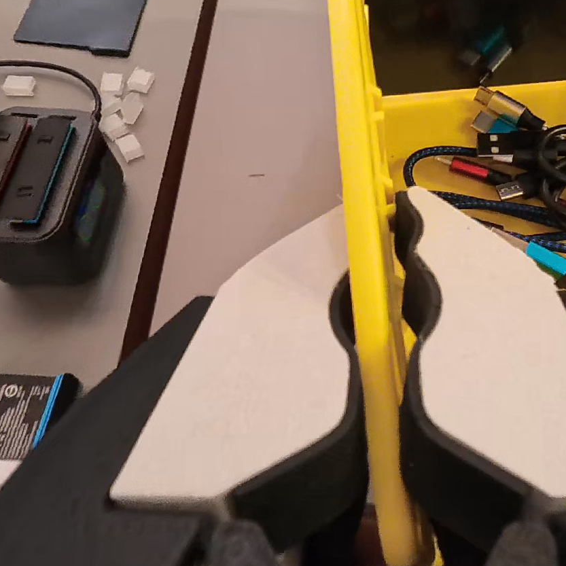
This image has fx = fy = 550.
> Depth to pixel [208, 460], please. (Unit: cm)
7.2 cm
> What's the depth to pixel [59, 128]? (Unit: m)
0.277 m
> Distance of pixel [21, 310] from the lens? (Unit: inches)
11.7 in
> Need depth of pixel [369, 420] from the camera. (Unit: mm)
95 mm
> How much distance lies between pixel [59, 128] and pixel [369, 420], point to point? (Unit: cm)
23.7 cm
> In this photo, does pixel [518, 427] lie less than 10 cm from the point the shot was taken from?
yes
